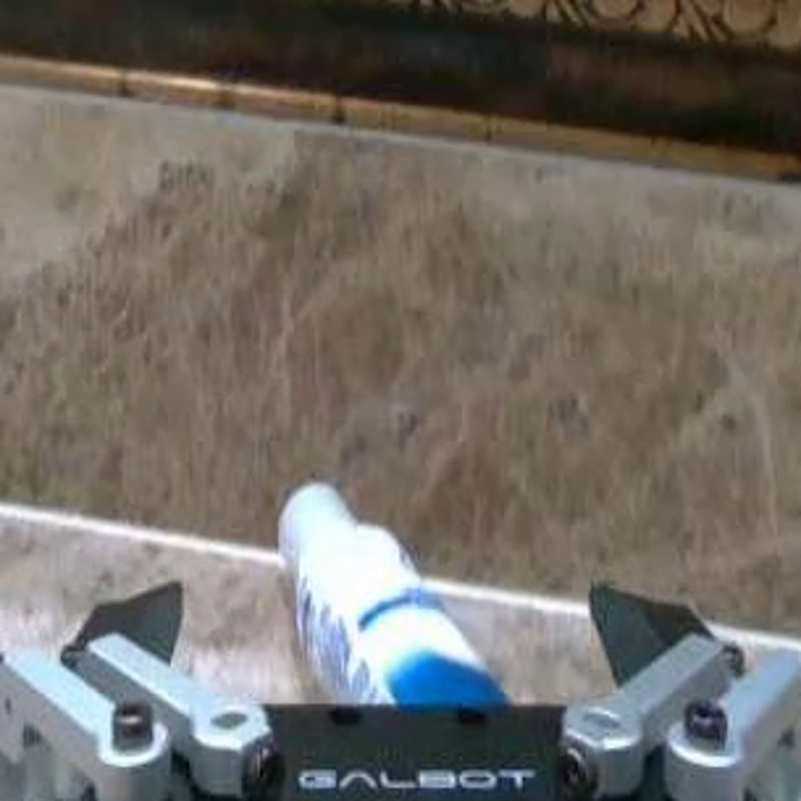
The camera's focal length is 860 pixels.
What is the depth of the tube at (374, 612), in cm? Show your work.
Physical size ≈ 4.1 cm
Opposite edges: (305, 663), (420, 580)
Size in pixels = √((420 - 305)² + (663 - 580)²) = 142 px
Depth = focal length · physical size / size in pixels = 860 · 4.1 / 142 = 24.8 cm
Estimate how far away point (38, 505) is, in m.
0.333
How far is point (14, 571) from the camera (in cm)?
30.5
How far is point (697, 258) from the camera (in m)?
0.281
